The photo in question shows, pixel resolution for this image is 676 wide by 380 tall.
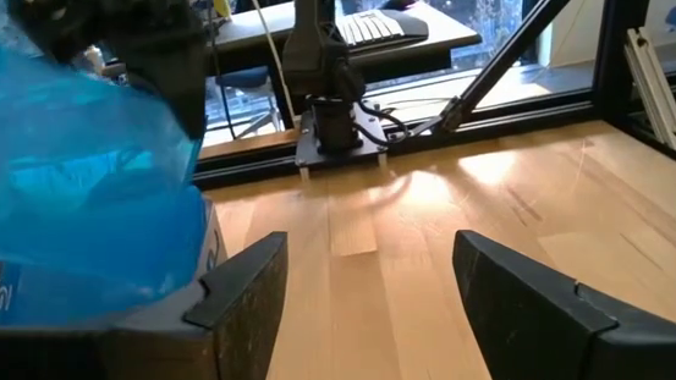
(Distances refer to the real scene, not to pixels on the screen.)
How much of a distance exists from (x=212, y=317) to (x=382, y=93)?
760 mm

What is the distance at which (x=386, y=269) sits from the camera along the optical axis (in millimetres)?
365

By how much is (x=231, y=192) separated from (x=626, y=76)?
1.731ft

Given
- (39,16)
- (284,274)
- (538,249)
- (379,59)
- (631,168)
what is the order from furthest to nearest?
1. (379,59)
2. (631,168)
3. (538,249)
4. (39,16)
5. (284,274)

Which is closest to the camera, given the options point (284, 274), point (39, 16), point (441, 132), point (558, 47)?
point (284, 274)

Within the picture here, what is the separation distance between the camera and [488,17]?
2.972 m

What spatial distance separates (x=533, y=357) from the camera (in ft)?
0.240

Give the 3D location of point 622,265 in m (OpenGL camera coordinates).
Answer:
(0.227, -0.060, -0.322)

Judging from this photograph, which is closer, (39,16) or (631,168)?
(39,16)

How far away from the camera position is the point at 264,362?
85 mm

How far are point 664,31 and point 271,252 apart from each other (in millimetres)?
3334

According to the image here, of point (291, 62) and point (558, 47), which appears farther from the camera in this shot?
point (558, 47)

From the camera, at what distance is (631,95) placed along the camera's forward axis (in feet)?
1.652

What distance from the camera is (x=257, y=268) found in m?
0.081

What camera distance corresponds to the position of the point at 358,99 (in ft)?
1.637

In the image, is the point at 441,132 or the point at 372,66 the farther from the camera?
the point at 372,66

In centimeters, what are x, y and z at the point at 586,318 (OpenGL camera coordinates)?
(3.8, -2.0, -6.3)

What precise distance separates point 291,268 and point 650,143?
1.429 feet

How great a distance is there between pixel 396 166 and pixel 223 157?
0.267 meters

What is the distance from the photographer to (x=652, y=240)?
340mm

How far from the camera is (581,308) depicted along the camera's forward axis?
6.6 centimetres

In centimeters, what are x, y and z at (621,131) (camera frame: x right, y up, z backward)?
(35.5, 7.4, -50.2)

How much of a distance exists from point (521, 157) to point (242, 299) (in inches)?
19.14
